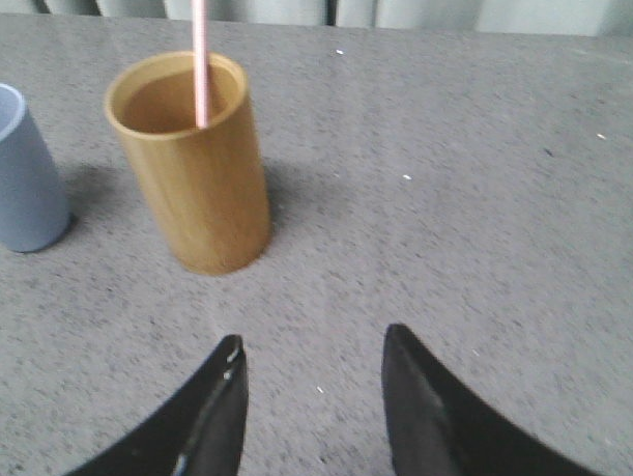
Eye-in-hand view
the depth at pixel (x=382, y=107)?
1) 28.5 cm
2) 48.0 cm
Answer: 2
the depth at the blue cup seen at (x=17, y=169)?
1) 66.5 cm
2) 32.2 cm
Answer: 2
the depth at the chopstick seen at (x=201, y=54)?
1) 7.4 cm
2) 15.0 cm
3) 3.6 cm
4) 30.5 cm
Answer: 4
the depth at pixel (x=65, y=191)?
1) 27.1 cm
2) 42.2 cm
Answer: 2
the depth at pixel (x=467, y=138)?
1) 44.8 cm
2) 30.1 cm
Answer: 1
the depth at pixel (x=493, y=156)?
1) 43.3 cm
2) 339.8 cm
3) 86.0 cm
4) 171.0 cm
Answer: 1
